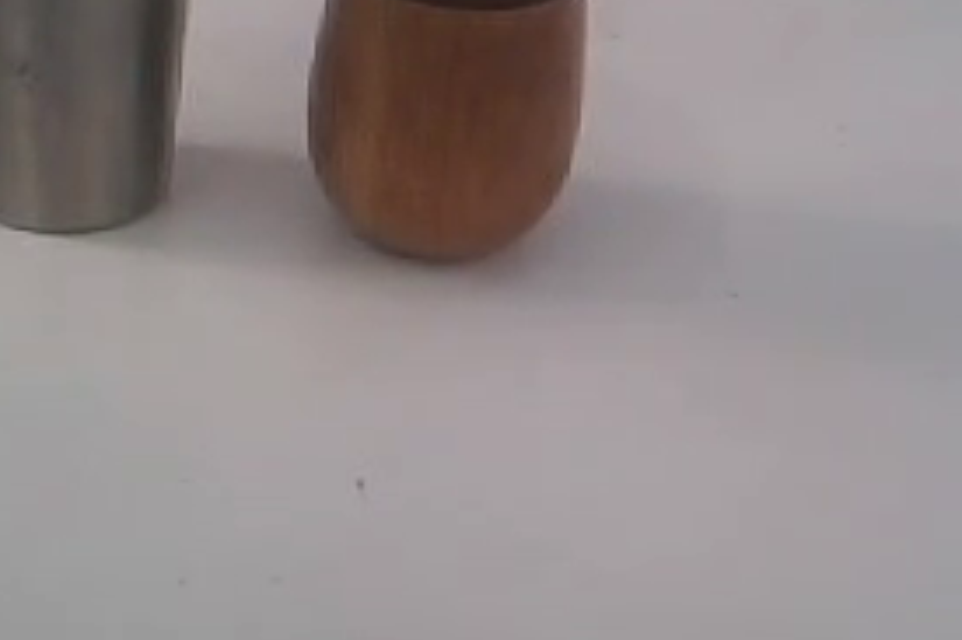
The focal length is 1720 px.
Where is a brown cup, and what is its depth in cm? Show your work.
Pixel: (453, 47)
Endpoints: (316, 70), (580, 107)
Size in pixels = √((580 − 316)² + (107 − 70)²) = 267 px
Physical size ≈ 7.3 cm
Depth = focal length × physical size / size in pixels = 1720 × 7.3 / 267 = 47.0 cm
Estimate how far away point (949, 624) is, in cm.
38.3
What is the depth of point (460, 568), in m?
0.39
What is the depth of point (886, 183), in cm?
55.7
